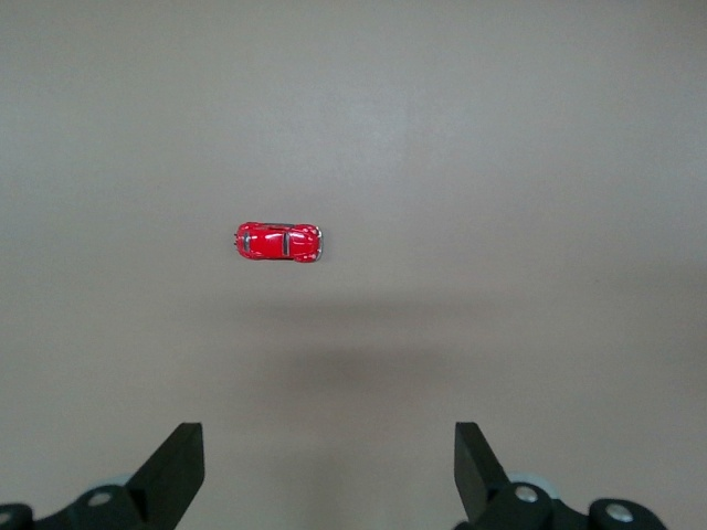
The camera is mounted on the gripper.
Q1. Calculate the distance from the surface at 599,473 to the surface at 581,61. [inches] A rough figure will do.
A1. 21

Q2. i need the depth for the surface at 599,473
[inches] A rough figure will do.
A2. 23

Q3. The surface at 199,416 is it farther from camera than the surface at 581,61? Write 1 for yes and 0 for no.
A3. 1

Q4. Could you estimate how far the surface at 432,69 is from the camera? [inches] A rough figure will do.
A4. 20

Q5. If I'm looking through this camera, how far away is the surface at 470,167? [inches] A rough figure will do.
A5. 21

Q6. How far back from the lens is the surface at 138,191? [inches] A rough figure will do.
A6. 22

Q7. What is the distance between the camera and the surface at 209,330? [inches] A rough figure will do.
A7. 23

